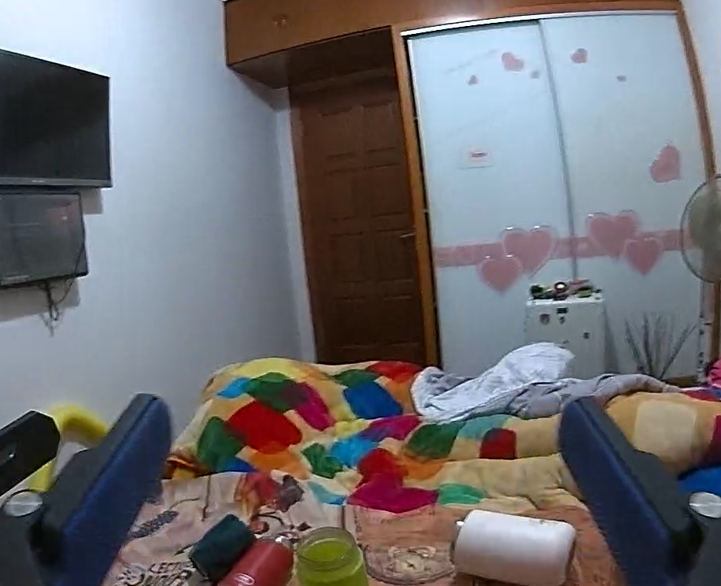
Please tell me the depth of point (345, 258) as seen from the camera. 3.17 m.
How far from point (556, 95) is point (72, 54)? 2.14 m.
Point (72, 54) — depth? 1.43 m.
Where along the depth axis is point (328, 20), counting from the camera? 2.32 m.
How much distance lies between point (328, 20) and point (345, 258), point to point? 1.50 m.
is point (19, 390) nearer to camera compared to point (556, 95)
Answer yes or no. Yes.
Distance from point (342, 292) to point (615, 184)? 1.84 m.
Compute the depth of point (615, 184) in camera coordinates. 2.06 m.
